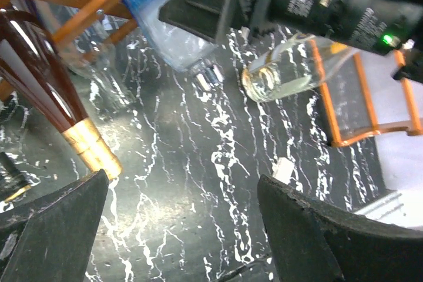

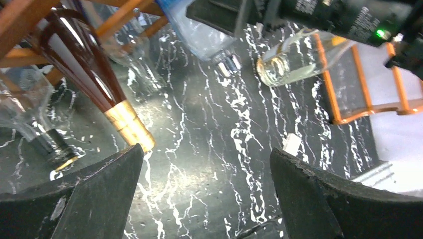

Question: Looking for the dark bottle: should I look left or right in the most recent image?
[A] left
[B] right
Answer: A

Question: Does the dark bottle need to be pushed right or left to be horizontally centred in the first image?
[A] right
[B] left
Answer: A

